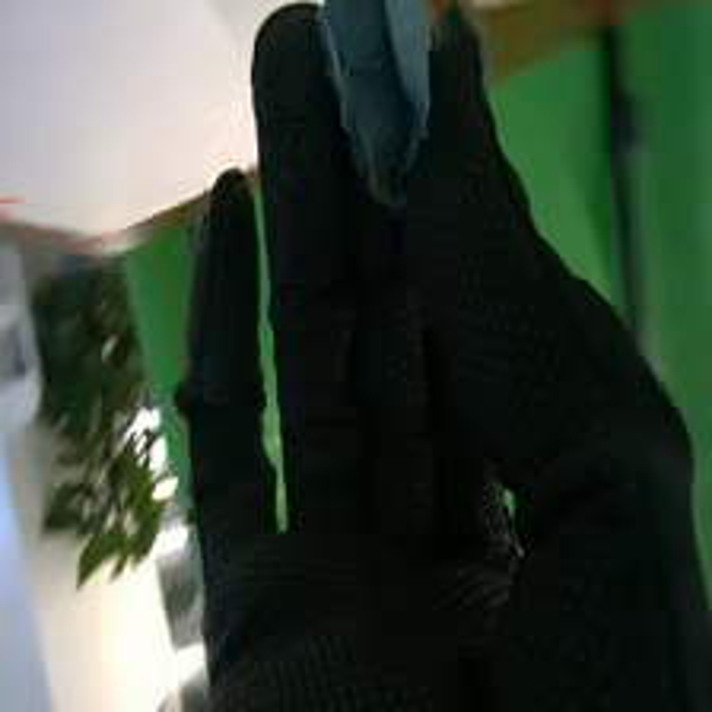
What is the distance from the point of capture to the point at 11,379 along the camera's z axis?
2138mm

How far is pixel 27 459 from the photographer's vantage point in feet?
7.402

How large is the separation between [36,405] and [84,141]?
2789 millimetres

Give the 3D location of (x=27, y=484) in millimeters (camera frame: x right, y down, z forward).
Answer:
(-2093, 465, 2242)

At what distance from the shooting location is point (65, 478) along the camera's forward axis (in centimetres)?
245.8

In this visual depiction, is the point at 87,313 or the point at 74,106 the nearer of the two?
the point at 74,106

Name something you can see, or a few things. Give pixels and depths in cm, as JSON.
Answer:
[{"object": "leafy plant", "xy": [100, 414], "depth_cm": 248.4}]

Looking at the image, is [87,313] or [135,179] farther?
[87,313]

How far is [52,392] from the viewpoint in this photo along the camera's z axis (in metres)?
2.340

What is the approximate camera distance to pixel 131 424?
8.877 ft

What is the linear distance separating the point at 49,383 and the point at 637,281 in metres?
3.049

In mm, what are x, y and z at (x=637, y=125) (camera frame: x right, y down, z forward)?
(277, -128, 354)

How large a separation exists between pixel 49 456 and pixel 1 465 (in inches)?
10.96

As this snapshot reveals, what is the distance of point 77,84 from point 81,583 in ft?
10.322

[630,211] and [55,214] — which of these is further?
[630,211]

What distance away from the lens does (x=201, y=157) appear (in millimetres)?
248

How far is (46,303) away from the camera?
7.622 feet

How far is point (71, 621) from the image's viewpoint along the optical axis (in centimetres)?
243.0
